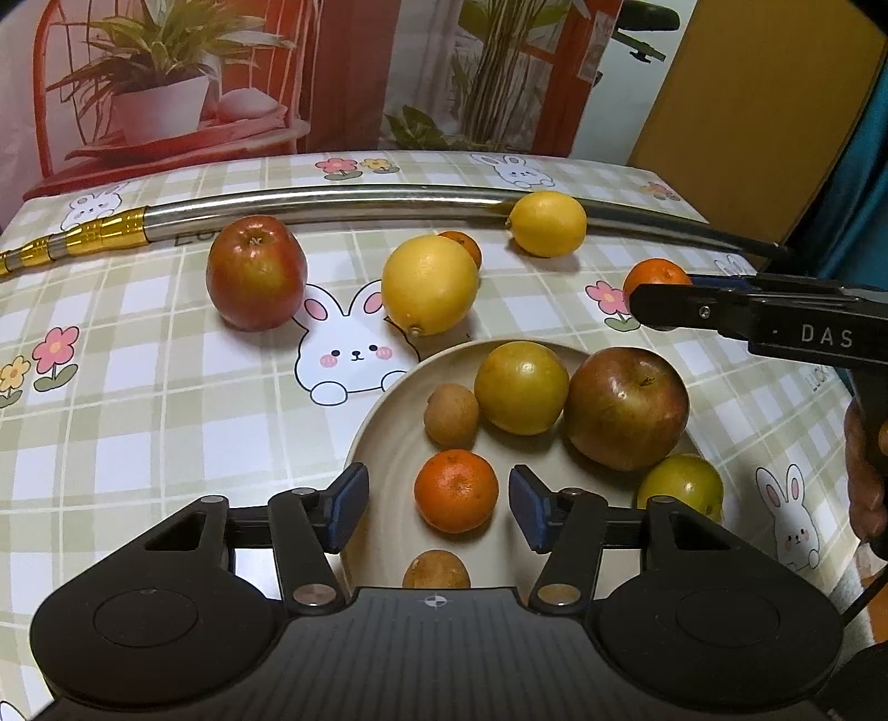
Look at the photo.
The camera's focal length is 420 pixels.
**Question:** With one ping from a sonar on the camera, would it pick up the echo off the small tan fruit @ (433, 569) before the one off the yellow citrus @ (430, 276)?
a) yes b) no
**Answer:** a

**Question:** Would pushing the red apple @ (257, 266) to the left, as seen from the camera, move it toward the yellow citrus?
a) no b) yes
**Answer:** a

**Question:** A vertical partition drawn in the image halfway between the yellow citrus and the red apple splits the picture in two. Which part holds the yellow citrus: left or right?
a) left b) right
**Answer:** b

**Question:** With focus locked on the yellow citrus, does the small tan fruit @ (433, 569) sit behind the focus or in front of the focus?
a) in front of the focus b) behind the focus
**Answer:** a

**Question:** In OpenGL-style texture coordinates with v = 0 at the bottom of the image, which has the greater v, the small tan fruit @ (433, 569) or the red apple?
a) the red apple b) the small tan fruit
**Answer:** a

